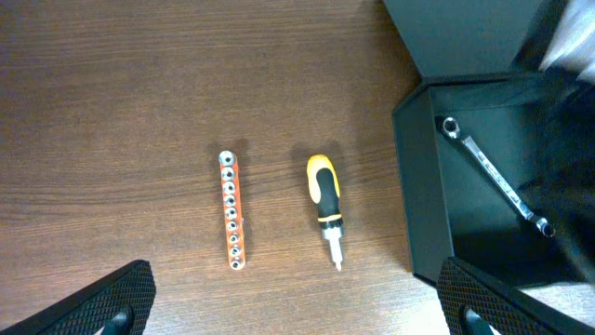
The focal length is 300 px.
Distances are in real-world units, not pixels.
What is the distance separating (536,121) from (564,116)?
30 mm

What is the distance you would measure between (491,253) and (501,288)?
1.007ft

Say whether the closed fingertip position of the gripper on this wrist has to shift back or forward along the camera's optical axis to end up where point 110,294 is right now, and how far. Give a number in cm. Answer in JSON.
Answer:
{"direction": "back", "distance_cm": 2.1}

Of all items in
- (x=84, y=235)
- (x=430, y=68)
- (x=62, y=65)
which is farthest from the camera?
(x=62, y=65)

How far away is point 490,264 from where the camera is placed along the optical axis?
323 millimetres

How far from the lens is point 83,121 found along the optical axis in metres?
0.328

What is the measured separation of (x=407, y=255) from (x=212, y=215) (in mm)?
213

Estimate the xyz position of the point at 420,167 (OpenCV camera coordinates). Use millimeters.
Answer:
(118, -2, 290)

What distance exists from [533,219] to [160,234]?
1.309ft

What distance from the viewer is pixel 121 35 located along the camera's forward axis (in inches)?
13.53

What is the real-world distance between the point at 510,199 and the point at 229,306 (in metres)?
0.322

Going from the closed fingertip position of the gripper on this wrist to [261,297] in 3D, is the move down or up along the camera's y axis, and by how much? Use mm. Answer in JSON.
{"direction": "down", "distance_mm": 99}

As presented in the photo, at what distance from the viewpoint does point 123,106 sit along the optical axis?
1.091ft

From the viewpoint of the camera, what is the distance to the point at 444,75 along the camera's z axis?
264 millimetres

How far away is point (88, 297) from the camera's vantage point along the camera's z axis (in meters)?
0.068

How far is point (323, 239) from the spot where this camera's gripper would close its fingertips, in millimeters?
232

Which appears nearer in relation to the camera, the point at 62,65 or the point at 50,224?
the point at 50,224

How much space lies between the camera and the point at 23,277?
0.305 m

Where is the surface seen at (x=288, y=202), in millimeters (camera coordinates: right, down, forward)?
(-10, 36, 326)

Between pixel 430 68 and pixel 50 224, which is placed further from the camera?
pixel 50 224

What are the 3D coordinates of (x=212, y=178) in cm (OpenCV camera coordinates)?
(-9.3, 1.0, 32.6)

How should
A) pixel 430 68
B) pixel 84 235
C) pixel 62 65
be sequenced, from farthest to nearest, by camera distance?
1. pixel 62 65
2. pixel 84 235
3. pixel 430 68

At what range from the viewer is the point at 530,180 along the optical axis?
33.7 cm

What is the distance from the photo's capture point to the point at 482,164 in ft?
1.073

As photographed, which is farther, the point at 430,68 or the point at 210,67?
the point at 210,67

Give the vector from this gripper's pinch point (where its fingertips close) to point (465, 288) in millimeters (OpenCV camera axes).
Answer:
(46, -1, -14)

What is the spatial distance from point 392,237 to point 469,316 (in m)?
0.252
